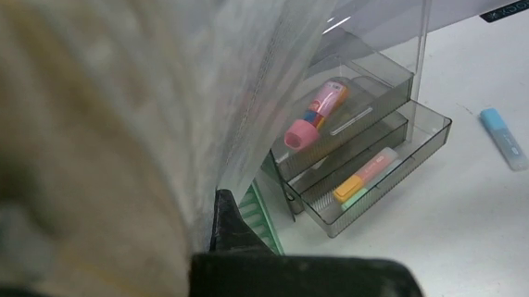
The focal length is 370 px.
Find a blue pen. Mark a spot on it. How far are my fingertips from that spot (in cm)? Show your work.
Where the fingertips would meet: at (212, 196), depth ≈ 14.9 cm
Blue pen: at (495, 124), depth ≈ 58.9 cm
Ahead = object depth - fingertip depth = 58.9 - 14.9 = 44.0 cm
Right of the fingertips ≈ 44.6 cm
Down from the fingertips ≈ -6.7 cm
Distance = sqrt(ahead^2 + right^2 + down^2) = sqrt(44.0^2 + 44.6^2 + (-6.7)^2) = 63.0 cm
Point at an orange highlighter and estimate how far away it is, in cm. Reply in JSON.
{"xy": [387, 155], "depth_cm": 55.2}
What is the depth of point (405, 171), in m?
0.520
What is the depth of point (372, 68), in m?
0.482
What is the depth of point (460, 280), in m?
0.484
